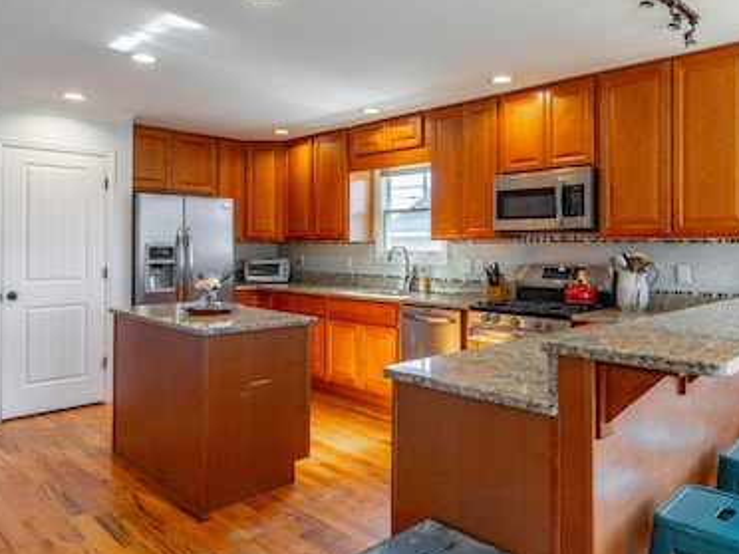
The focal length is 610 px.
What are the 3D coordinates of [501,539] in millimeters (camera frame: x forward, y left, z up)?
(1530, -335, -656)

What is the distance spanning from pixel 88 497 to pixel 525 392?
8.13ft

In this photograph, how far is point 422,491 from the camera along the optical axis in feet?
5.68

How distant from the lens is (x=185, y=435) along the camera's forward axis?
294 cm

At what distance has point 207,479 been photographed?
2.85 m

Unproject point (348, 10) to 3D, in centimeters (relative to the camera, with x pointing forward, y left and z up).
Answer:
(265, 9, 118)

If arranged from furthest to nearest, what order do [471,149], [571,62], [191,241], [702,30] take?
1. [191,241]
2. [471,149]
3. [571,62]
4. [702,30]

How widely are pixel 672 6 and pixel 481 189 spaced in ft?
6.14

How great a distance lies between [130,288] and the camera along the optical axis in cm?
494

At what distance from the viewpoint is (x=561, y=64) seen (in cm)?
334

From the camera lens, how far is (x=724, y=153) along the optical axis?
2.98 meters

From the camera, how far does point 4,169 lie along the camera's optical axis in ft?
14.0

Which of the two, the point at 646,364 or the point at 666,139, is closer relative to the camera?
the point at 646,364

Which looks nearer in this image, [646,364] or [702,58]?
[646,364]

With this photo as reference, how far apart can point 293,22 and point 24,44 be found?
4.72 feet

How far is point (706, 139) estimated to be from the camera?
3.03 metres

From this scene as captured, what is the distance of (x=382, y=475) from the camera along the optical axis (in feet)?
10.9

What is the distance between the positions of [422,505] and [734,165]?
2.40 meters

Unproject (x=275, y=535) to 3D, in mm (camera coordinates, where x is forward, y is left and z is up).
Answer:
(2662, 397, -1103)

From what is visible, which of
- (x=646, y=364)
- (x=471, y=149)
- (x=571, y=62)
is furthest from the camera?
(x=471, y=149)

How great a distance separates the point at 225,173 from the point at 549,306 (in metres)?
3.45

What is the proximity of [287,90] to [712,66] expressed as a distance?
2.51 metres

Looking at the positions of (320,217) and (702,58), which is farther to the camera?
(320,217)
